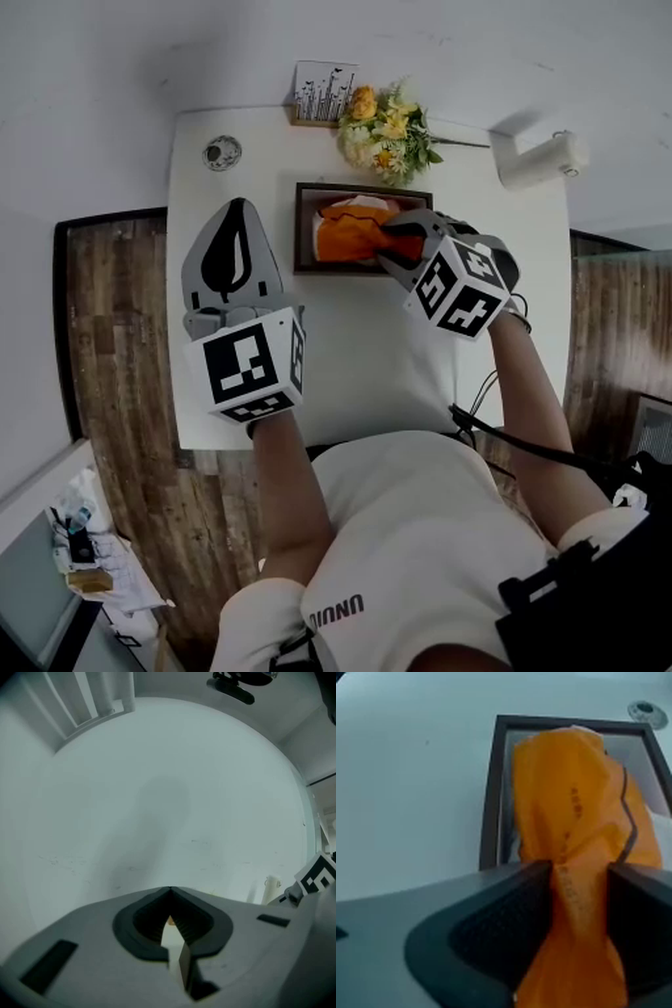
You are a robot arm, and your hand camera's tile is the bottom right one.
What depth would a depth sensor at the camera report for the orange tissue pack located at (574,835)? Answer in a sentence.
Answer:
Measured from the camera, the orange tissue pack located at (574,835) is 10.9 centimeters away.
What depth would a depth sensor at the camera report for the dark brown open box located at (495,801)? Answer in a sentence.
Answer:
Measured from the camera, the dark brown open box located at (495,801) is 13.2 centimeters away.
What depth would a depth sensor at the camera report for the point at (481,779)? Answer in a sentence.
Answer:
Measured from the camera, the point at (481,779) is 25.4 centimeters away.
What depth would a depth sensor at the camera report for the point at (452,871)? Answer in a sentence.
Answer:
Measured from the camera, the point at (452,871) is 22.4 centimeters away.
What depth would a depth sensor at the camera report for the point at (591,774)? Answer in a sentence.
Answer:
Measured from the camera, the point at (591,774) is 10.6 centimeters away.
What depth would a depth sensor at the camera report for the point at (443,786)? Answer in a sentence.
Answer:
Measured from the camera, the point at (443,786) is 25.4 centimeters away.
